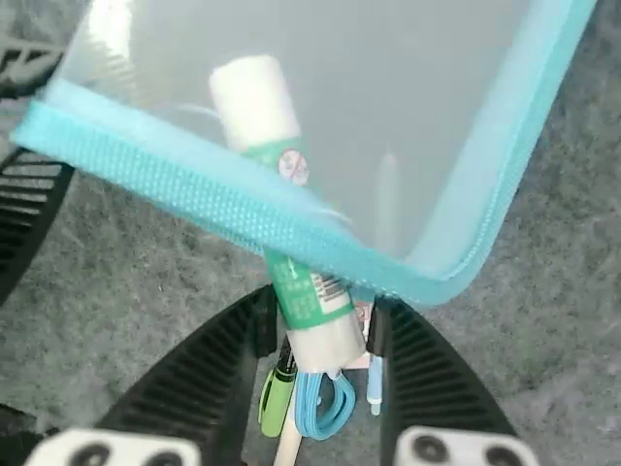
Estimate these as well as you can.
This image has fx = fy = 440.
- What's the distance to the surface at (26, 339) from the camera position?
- 23.4 centimetres
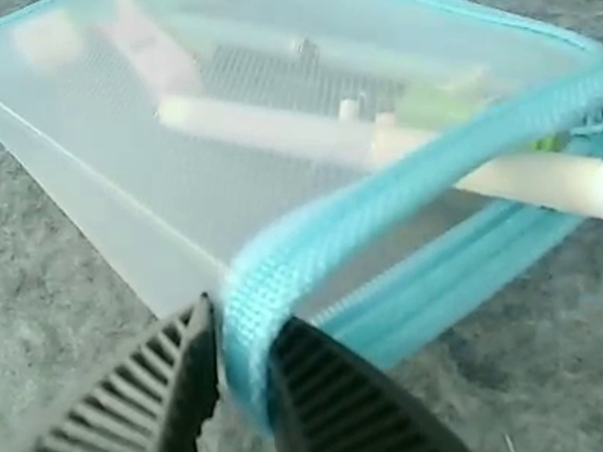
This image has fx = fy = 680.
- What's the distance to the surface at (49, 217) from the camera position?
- 20.8 centimetres
